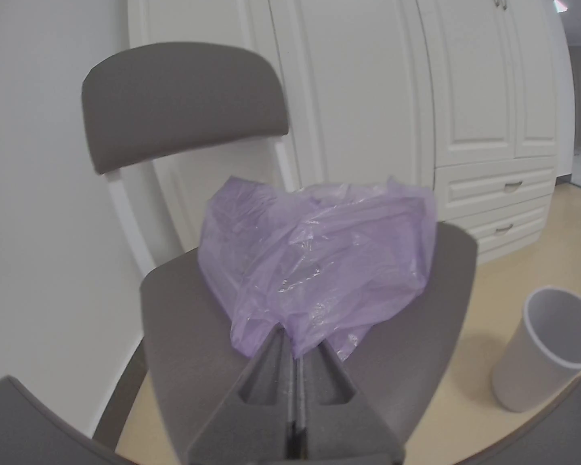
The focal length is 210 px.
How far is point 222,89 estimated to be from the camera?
32.2 cm

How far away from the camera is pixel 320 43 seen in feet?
1.26

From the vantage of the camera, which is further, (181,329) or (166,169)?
(166,169)

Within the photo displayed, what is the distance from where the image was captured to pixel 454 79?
15.69 inches

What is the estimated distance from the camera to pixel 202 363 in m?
0.15

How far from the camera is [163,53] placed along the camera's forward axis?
0.798 ft

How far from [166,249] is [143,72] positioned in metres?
0.53

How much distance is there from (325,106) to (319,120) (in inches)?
1.54

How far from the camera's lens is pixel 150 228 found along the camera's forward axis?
59.3 cm

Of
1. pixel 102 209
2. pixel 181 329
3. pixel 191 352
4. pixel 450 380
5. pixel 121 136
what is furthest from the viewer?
pixel 102 209

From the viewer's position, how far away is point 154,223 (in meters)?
0.59

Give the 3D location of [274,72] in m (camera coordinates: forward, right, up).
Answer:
(0.388, -0.038, 0.354)

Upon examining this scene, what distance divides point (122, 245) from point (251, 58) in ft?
2.24

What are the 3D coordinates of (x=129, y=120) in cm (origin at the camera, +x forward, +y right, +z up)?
(23.7, -24.0, 16.1)

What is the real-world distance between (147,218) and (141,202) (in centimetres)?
5.3

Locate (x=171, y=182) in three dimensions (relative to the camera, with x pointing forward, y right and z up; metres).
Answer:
(0.531, -0.334, 0.135)

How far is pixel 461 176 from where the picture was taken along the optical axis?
0.53 meters

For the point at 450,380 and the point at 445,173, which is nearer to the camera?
the point at 450,380

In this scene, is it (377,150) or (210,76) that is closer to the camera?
(210,76)

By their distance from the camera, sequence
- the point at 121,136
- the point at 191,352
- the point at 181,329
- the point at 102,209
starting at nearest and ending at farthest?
the point at 191,352
the point at 181,329
the point at 121,136
the point at 102,209

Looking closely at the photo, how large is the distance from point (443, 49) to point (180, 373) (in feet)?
2.71

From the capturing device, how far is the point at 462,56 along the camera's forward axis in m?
0.36

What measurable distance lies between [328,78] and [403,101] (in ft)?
0.69
